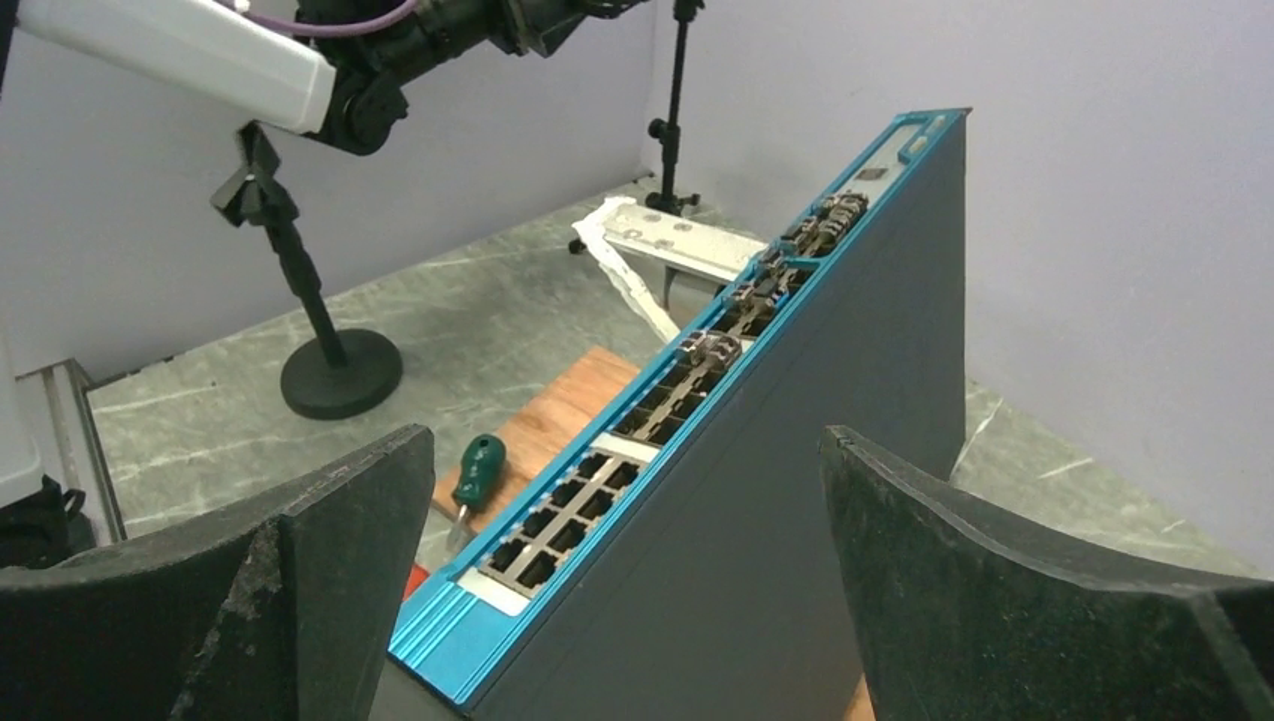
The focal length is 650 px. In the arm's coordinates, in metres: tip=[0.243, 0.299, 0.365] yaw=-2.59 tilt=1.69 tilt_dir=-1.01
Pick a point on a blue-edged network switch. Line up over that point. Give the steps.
Blue-edged network switch: pixel (639, 601)
Where the gripper would land: (619, 596)
Gap right in the picture: about 0.006 m
Gap up in the picture: about 0.004 m
Picture right, in the arm's axes = (cos(yaw), sin(yaw)) = (cos(-2.59), sin(-2.59)) = (-0.852, -0.524)
Picture up, in the arm's axes = (-sin(yaw), cos(yaw)) = (0.524, -0.852)
Move = gap right * picture right + gap up * picture up = 0.006 * (-0.852, -0.524) + 0.004 * (0.524, -0.852) = (-0.003, -0.007) m
New position = tip + move = (0.243, 0.299) + (-0.003, -0.007) = (0.240, 0.292) m
Distance to move = sqrt((-0.003)^2 + (-0.007)^2) = 0.008 m
Already lined up (within 0.02 m)? 0.008 < 0.02, so yes
